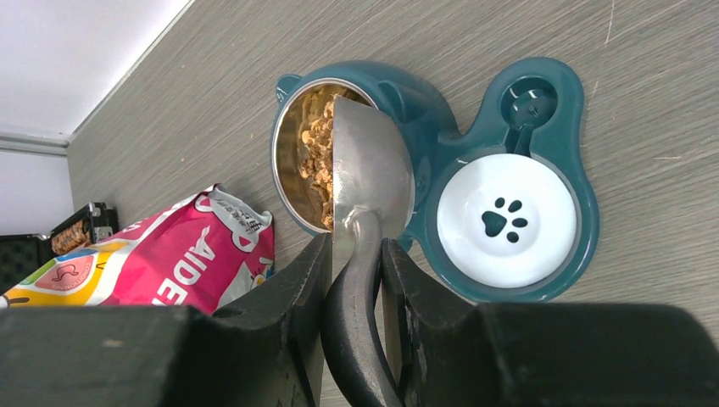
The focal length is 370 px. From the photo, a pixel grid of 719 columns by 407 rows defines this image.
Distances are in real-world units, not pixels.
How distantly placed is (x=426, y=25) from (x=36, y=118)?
763mm

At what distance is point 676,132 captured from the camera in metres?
0.217

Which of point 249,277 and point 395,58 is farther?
point 249,277

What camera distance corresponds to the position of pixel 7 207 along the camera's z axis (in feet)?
2.246

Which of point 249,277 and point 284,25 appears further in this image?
point 284,25

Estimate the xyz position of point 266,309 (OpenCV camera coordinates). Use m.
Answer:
(-0.020, 0.022, 0.077)

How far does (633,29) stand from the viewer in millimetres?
230

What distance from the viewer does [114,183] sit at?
616mm

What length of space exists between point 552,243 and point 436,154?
96mm

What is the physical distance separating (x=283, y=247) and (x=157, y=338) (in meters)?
0.369

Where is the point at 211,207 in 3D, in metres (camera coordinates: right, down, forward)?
(-0.150, 0.003, 0.366)

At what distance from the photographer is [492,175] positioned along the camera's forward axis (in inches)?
10.02

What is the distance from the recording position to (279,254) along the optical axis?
0.399 m

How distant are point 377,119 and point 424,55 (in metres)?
0.160

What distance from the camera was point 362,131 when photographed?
0.171 metres

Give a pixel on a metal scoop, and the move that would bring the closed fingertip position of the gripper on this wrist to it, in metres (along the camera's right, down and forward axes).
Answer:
(374,162), offset (0.009, -0.036, 0.017)

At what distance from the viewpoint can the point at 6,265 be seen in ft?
2.066

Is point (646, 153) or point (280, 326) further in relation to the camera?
point (646, 153)
